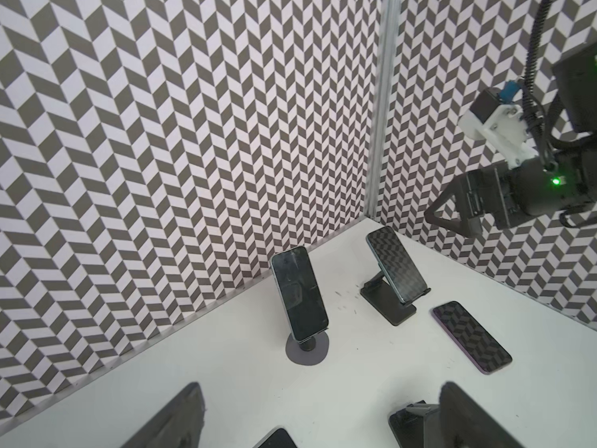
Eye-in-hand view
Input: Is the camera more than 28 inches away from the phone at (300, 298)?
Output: Nope
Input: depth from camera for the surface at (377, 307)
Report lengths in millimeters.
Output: 569 millimeters
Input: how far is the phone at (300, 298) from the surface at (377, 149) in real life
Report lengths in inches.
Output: 21.3 inches
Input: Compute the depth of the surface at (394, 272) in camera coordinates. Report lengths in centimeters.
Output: 51.1 centimeters
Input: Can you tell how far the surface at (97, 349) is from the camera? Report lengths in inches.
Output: 20.2 inches
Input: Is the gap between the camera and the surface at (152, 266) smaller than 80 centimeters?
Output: Yep
